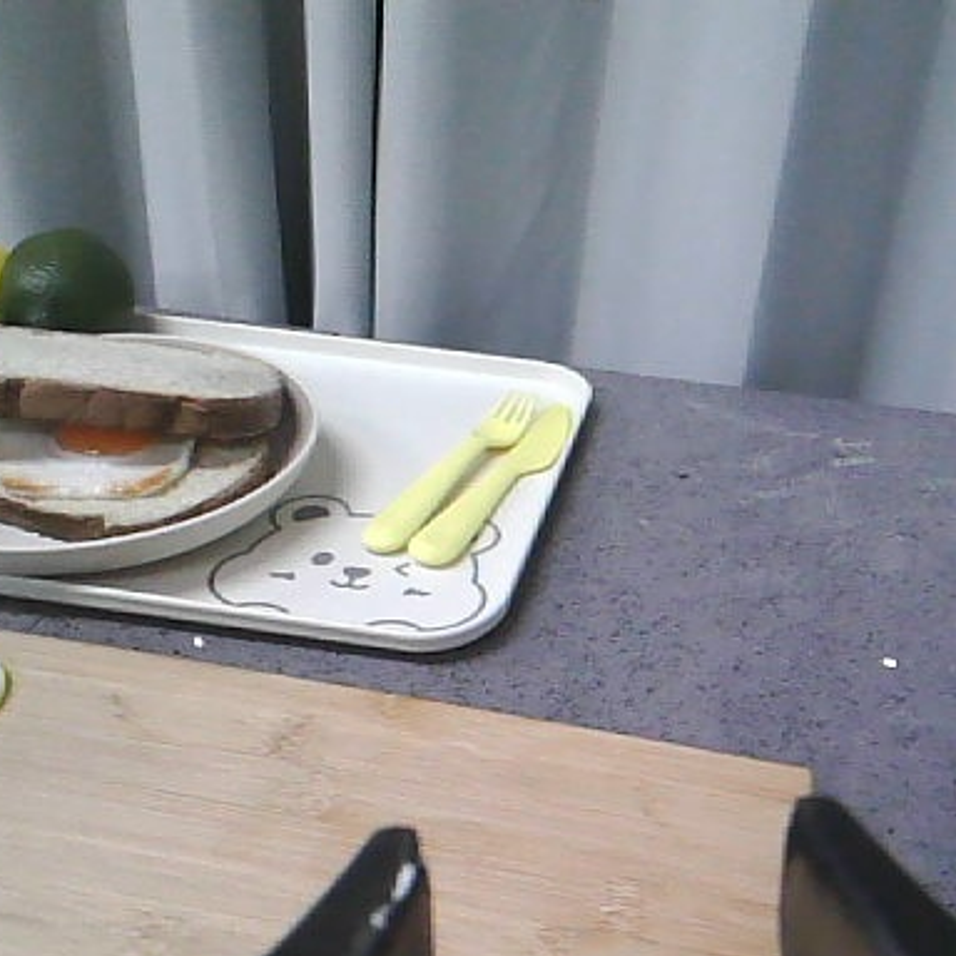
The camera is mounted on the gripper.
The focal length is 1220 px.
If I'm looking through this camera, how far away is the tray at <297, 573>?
I'd say 51.2 centimetres.
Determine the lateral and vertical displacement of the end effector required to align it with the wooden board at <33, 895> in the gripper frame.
Go 16.1 centimetres to the left and 13.7 centimetres down.
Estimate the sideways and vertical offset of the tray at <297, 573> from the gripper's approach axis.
The alignment correction needed for the tray at <297, 573> in gripper coordinates is 12.9 centimetres to the left and 11.0 centimetres down.
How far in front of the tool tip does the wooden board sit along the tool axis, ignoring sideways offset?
Approx. 19.4 centimetres.
